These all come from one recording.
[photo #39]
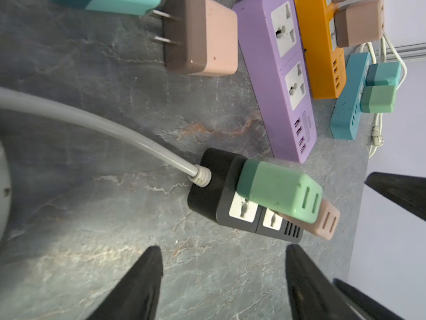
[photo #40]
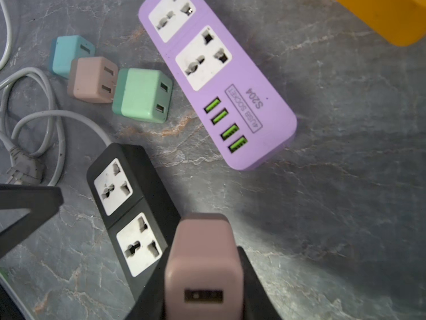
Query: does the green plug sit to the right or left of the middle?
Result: Left.
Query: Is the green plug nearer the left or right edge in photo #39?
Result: Right.
